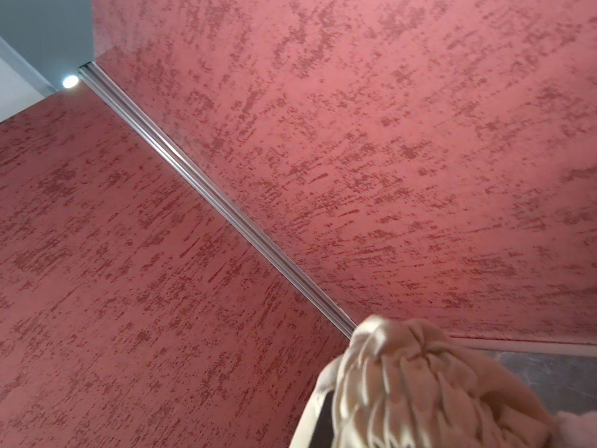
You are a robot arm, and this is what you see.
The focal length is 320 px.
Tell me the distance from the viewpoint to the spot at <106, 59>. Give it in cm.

74 centimeters

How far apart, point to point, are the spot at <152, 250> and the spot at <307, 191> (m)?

0.40 meters

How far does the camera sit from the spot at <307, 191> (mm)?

650 millimeters

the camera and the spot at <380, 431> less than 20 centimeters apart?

yep

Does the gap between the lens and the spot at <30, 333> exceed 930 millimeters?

nope

